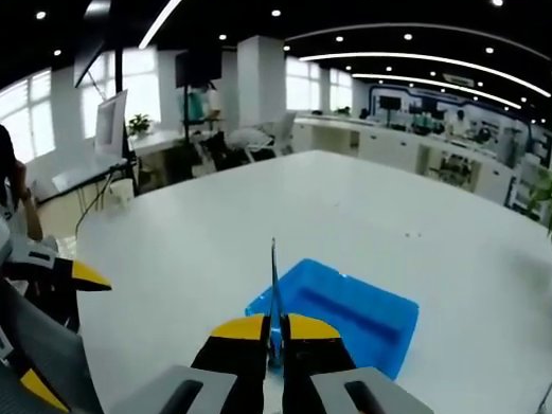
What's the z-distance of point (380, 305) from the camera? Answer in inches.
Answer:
9.2 inches
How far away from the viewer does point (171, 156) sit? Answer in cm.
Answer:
244.1 centimetres
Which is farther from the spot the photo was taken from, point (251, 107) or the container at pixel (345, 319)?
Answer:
point (251, 107)
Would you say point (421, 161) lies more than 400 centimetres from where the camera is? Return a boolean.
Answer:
false
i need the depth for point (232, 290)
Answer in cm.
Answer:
30.8 centimetres
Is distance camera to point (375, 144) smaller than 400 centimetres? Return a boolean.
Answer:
true
